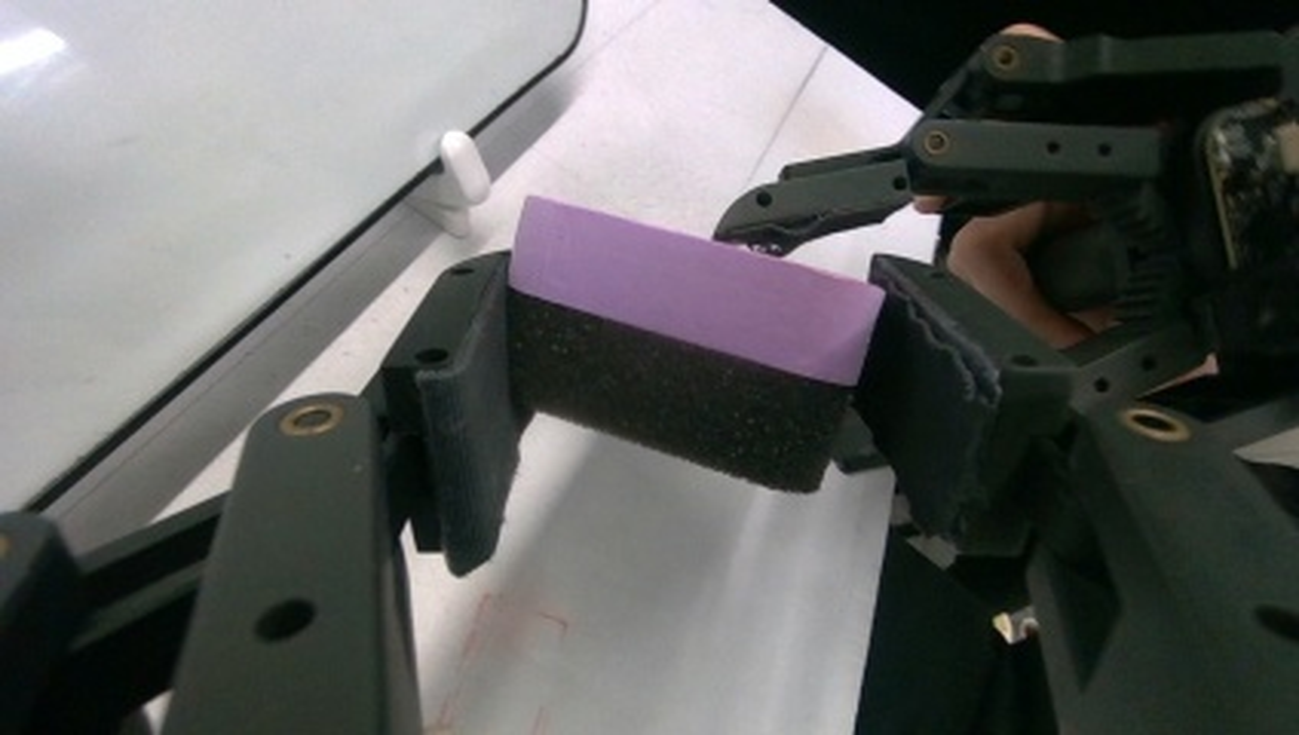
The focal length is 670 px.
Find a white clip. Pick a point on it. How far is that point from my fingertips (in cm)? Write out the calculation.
Where the fingertips would meet: pixel (679, 339), depth ≈ 10.8 cm
White clip: pixel (451, 191), depth ≈ 20.6 cm
Ahead = object depth - fingertip depth = 20.6 - 10.8 = 9.8 cm
Right of the fingertips ≈ -6.6 cm
Down from the fingertips ≈ -5.0 cm
Distance = √(ahead² + right² + down²) = √(9.8² + (-6.6)² + (-5.0)²) = 12.8 cm
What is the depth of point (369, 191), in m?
0.178
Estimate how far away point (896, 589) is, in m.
0.233
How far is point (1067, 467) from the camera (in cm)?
7.4
